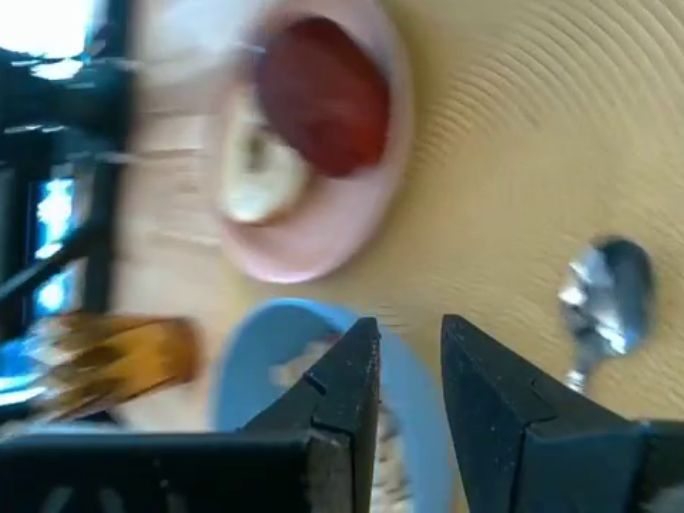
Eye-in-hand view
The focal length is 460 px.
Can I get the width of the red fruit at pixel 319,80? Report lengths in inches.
It measures about 3.2 inches.
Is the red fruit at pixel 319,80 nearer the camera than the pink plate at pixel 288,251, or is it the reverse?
The red fruit, by the look of it.
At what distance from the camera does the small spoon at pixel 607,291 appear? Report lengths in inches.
It's roughly 7.4 inches from the lens.
